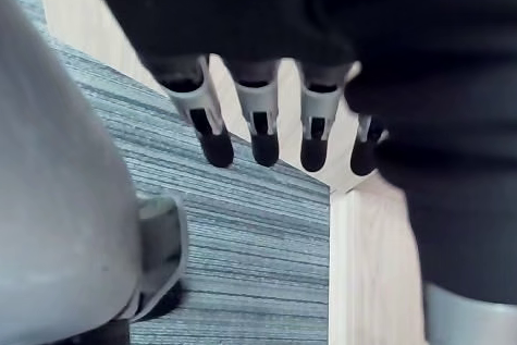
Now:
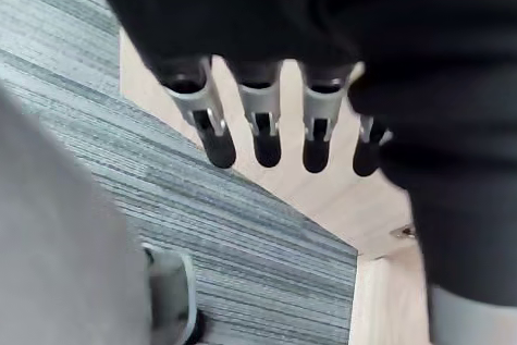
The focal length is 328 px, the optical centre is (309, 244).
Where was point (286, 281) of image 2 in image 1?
[259, 224]
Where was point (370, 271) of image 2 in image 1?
[343, 206]
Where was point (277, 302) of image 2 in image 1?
[252, 245]
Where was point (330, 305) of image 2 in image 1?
[307, 244]
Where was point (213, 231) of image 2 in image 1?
[175, 179]
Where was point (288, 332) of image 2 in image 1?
[268, 274]
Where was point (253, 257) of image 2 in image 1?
[221, 203]
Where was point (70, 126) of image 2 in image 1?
hidden
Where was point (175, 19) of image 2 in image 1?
on the gripper
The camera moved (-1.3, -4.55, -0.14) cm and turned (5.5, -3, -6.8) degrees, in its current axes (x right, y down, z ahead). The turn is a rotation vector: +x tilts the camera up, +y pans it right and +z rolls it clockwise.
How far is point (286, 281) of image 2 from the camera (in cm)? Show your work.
In image 1: (259, 224)
Lens distortion: small
Without the rotation = (259, 224) rotated by (-5.5, 3, 6.8) degrees = (277, 251)
Disparity in y = 251 - 281 = -30 px
Pixels from centre = 251 - 244 = 7 px
Depth = (focal length * move down - pixels from centre * move ahead) / disparity = (328 * (-4.55) - 7 * (-0.14)) / (-30) = (-1492.4 - (-0.98)) / (-30) = -1491.42 / (-30) = 49.7 cm
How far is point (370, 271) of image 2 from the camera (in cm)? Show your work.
In image 1: (343, 206)
Lens distortion: small
Without the rotation = (343, 206) rotated by (-5.5, 3, 6.8) degrees = (363, 243)
Disparity in y = 243 - 271 = -28 px
Pixels from centre = 243 - 244 = -1 px
Depth = (focal length * move down - pixels from centre * move ahead) / disparity = (328 * (-4.55) - (-1) * (-0.14)) / (-28) = (-1492.4 - 0.14) / (-28) = -1492.54 / (-28) = 53.3 cm
